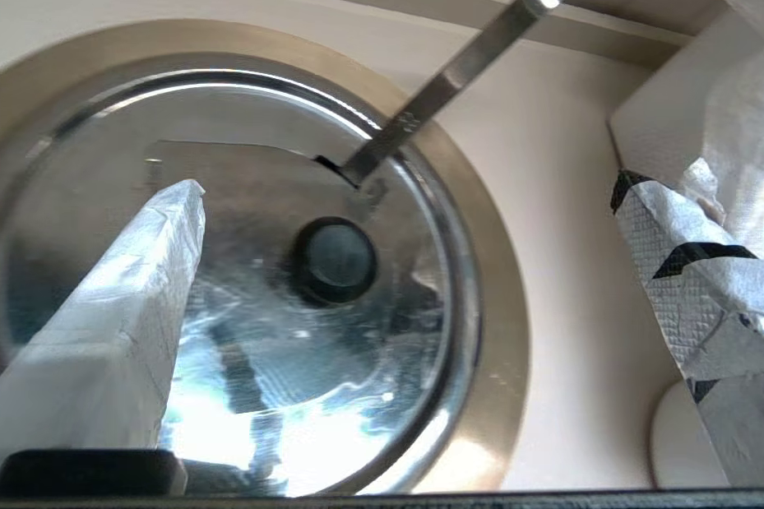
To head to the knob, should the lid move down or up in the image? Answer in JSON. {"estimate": "up"}
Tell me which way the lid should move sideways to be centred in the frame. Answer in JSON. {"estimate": "right"}
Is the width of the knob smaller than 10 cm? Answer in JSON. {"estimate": true}
